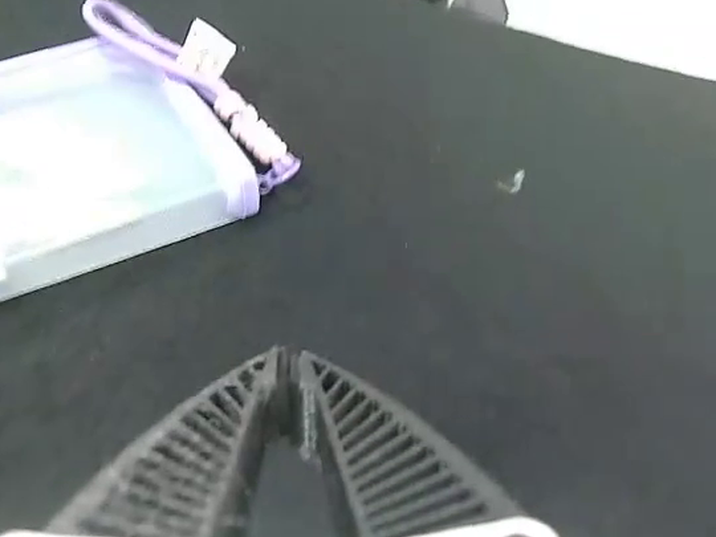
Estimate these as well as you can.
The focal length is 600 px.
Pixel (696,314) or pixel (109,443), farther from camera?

Pixel (696,314).

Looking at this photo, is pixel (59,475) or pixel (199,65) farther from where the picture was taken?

Pixel (199,65).

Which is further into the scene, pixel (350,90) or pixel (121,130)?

Pixel (350,90).

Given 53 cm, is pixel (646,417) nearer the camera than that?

Yes.

